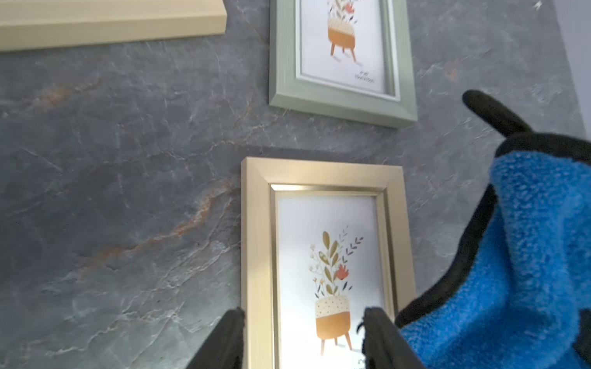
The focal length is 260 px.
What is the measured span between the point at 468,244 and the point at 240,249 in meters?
0.14

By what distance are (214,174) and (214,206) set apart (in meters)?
0.02

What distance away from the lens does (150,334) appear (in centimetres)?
16.6

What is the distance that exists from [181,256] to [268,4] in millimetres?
210

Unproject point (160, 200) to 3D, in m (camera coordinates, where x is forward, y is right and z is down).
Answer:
(0.177, -0.091, 0.010)

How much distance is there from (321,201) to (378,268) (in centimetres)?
8.0

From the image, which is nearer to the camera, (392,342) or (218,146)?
(392,342)

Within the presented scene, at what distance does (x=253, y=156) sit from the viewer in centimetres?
20.7

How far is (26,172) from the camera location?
15.3 cm

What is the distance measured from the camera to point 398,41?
259 mm

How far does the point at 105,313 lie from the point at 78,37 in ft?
0.53

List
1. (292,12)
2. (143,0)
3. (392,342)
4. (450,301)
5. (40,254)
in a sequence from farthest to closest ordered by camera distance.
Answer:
(292,12) → (143,0) → (40,254) → (450,301) → (392,342)

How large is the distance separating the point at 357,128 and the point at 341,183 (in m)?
0.06

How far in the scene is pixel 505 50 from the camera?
365 mm

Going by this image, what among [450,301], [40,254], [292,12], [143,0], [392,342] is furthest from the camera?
[292,12]

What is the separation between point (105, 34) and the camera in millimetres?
169

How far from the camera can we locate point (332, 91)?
21.9 centimetres

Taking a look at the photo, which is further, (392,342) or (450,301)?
(450,301)

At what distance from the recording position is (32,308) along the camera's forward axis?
0.15 meters

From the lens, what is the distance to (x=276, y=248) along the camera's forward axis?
194mm

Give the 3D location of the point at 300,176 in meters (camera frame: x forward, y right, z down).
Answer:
(0.201, 0.004, -0.006)

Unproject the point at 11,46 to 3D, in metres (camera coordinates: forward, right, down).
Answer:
(0.153, -0.168, -0.077)
